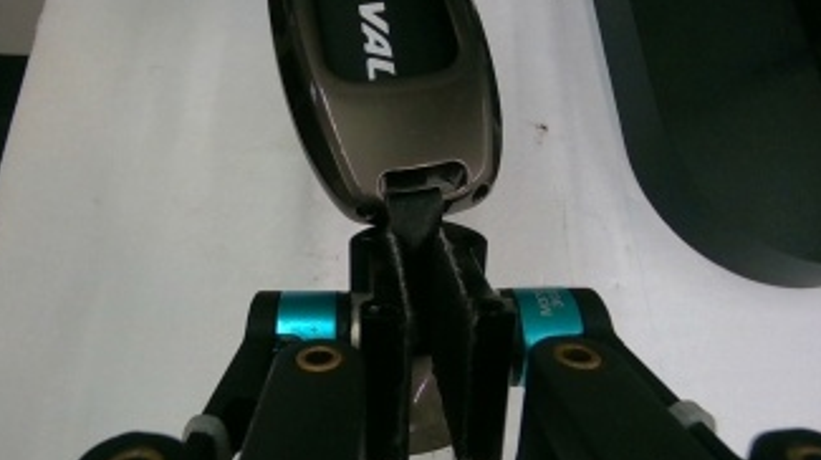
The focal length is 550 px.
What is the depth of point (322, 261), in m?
0.245
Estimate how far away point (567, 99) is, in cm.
29.4
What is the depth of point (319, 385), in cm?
6.5
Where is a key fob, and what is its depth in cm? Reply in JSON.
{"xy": [380, 41], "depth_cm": 9.1}
